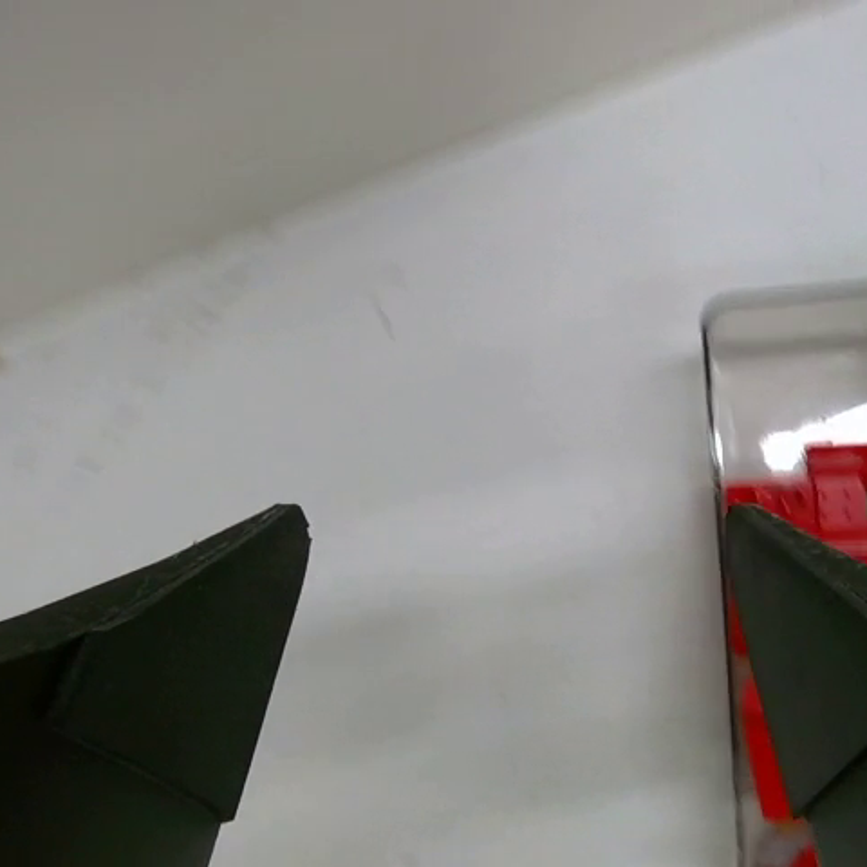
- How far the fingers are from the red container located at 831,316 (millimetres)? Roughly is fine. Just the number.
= 188
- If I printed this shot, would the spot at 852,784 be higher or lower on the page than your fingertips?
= lower
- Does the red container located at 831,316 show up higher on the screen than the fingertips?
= yes
